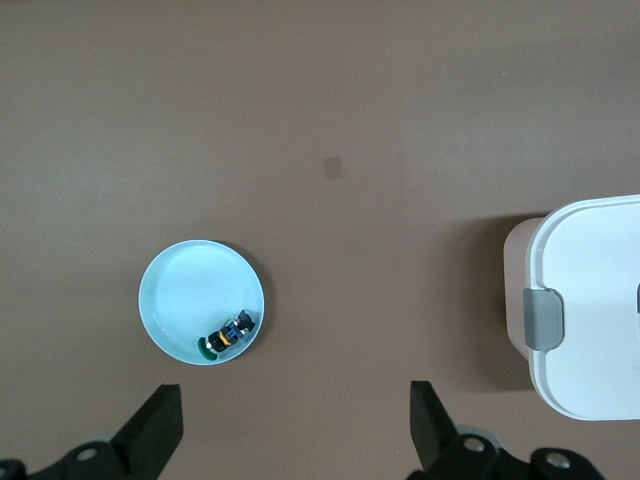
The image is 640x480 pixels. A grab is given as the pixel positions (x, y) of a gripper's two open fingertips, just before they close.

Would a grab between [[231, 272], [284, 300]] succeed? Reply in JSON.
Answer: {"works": false, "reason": "slips"}

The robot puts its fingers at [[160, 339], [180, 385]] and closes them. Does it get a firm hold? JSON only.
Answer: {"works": false, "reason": "finger_hits_object"}

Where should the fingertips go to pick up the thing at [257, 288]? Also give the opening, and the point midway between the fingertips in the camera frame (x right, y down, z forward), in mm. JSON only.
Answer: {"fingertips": [[215, 322], [240, 359]], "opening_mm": 66, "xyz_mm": [-140, 142, 569]}

